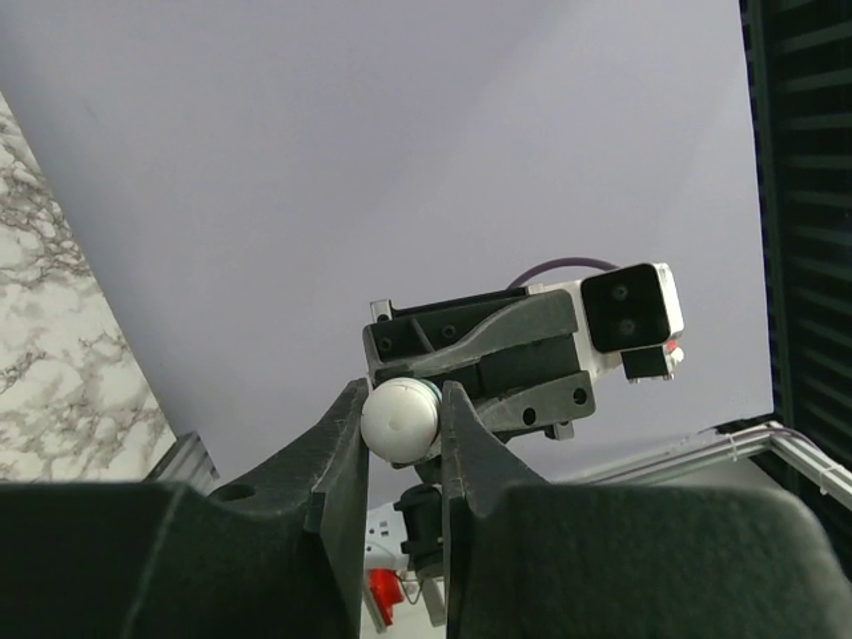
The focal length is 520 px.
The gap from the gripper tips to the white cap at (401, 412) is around 3.6 cm.
